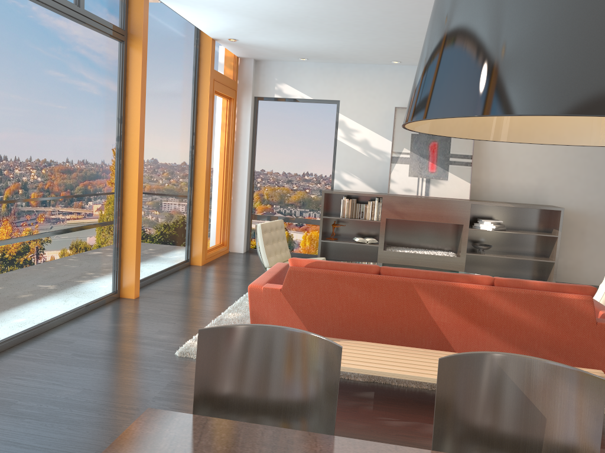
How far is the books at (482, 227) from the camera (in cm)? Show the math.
Edge pixels: (472, 226), (506, 229)
True size ≈ 49.4 cm
Size in pixels = √((506 − 472)² + (229 − 226)²) = 34 px
Focal length ≈ 520 px
Depth = focal length × true size / size in pixels = 520 × 49.4 / 34 = 755.5 cm
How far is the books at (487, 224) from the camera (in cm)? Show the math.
Edge pixels: (473, 225), (504, 225)
True size ≈ 46.2 cm
Size in pixels = 504 − 473 = 31 px
Depth = focal length × true size / size in pixels = 520 × 46.2 / 31 = 775.0 cm
